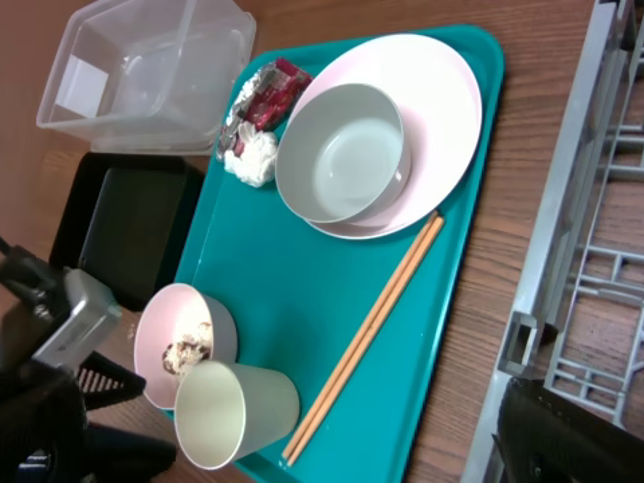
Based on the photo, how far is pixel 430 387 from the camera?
32.7cm

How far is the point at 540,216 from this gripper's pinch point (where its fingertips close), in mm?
174

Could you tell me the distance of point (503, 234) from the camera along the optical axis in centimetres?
32.5

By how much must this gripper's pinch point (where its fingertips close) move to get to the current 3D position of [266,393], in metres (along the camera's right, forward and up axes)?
(-0.037, 0.243, -0.084)

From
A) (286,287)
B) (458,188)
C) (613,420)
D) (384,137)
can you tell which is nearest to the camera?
(613,420)

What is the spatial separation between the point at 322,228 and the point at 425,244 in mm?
89

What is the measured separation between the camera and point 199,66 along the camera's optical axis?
462 millimetres

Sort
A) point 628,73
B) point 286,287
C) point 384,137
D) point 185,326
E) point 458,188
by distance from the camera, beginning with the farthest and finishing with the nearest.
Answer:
point 185,326 → point 286,287 → point 384,137 → point 458,188 → point 628,73

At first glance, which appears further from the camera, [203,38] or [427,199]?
[203,38]

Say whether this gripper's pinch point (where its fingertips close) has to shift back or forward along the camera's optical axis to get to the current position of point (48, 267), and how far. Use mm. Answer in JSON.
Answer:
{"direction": "forward", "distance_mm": 144}

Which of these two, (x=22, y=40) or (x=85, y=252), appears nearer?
(x=85, y=252)

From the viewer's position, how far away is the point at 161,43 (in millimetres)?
643

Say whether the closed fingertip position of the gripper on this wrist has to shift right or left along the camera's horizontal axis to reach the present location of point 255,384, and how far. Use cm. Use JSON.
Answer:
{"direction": "left", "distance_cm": 4.4}

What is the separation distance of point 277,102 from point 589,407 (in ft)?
1.17

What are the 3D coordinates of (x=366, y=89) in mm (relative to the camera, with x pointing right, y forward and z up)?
(36, 359, 125)

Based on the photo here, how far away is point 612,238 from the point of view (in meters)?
0.28

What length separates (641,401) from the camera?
0.842 feet

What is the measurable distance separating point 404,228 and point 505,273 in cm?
7.7

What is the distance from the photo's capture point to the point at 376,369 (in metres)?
0.35

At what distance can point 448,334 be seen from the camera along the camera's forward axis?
1.077 feet

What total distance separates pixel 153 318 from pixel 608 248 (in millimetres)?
403

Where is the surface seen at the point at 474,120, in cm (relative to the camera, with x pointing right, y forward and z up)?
(11.3, 33.3, 9.1)

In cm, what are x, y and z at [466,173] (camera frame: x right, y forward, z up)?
(11.1, 34.4, 5.2)

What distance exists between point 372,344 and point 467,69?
22.7 centimetres

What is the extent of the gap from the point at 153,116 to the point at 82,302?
0.28 m

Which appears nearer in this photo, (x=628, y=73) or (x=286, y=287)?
(x=628, y=73)

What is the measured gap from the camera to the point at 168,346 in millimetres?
455
